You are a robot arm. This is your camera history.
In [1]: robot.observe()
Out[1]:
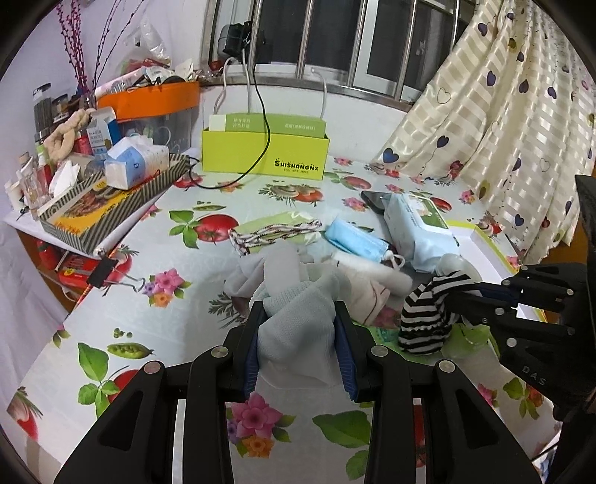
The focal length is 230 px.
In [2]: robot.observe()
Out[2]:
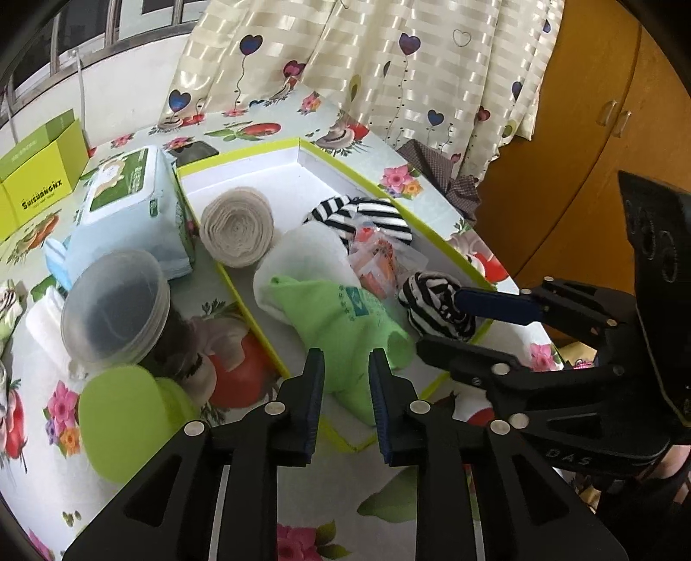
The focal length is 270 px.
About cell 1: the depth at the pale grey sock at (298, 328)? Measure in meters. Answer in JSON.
{"answer_m": 0.090}
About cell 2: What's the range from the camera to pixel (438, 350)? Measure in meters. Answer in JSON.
{"answer_m": 0.127}
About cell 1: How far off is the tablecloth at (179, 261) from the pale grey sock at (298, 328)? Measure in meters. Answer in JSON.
{"answer_m": 0.226}
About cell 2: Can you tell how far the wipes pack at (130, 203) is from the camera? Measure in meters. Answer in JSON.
{"answer_m": 0.130}
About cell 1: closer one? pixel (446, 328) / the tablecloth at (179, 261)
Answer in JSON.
{"answer": "pixel (446, 328)"}
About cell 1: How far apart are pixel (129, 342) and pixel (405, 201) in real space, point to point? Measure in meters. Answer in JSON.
{"answer_m": 0.406}
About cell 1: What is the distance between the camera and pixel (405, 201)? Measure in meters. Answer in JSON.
{"answer_m": 0.323}
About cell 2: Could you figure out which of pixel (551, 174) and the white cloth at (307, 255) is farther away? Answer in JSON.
{"answer": "pixel (551, 174)"}
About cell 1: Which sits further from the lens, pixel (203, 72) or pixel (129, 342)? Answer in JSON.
{"answer": "pixel (203, 72)"}
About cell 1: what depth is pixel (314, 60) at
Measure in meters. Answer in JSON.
{"answer_m": 0.535}
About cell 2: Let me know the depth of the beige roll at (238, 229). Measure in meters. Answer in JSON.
{"answer_m": 0.140}
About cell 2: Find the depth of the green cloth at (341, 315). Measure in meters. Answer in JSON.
{"answer_m": 0.137}
